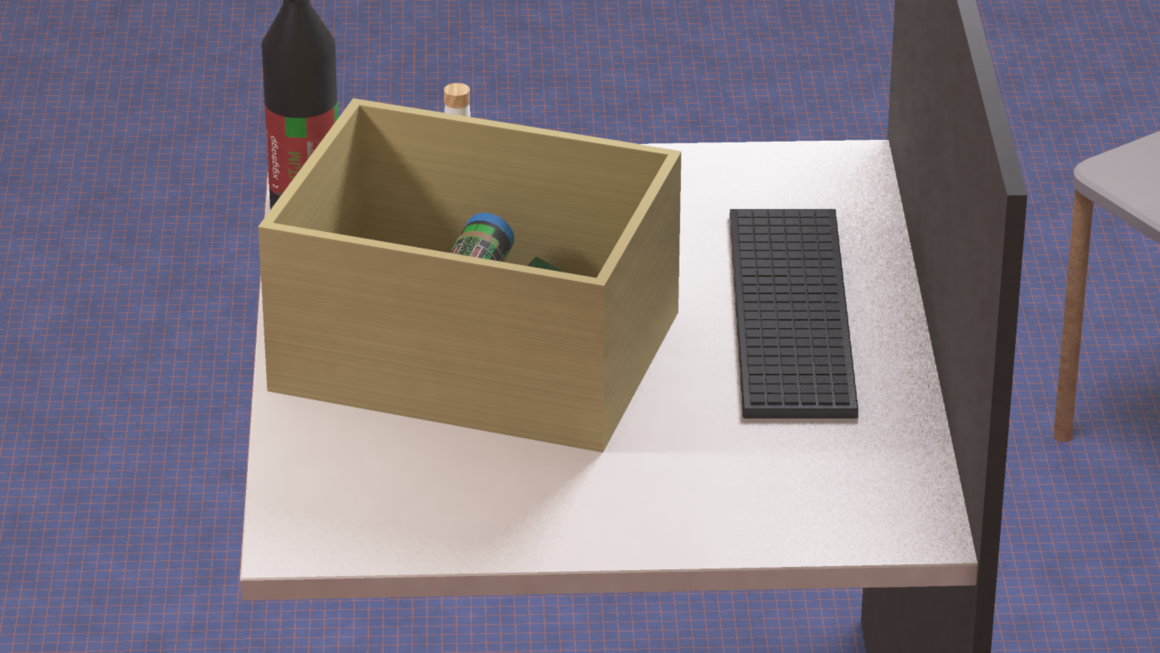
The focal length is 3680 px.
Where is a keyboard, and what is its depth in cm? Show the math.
Position in the image: (791, 315)
Edges: (736, 317), (846, 310)
Size in the image = √((846 - 736)² + (317 - 310)²) = 110 px
Real size ≈ 13.1 cm
Distance from the camera = focal length · real size / size in the image = 3680 · 13.1 / 110 = 438.3 cm
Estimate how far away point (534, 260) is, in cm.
426.2
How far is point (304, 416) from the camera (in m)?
4.14
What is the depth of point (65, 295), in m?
5.79
